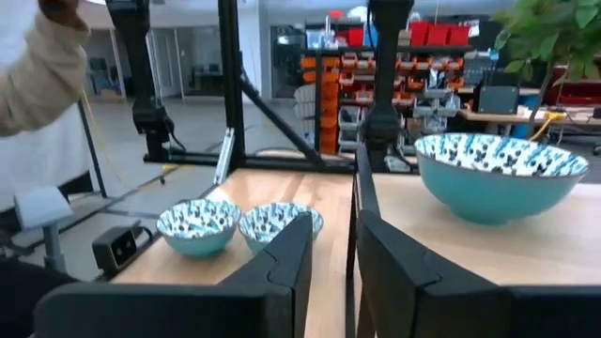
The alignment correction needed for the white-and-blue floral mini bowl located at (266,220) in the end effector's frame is 6.8 centimeters left and 18.4 centimeters down.
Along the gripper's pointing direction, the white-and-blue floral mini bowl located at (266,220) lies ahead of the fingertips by 32.8 centimeters.
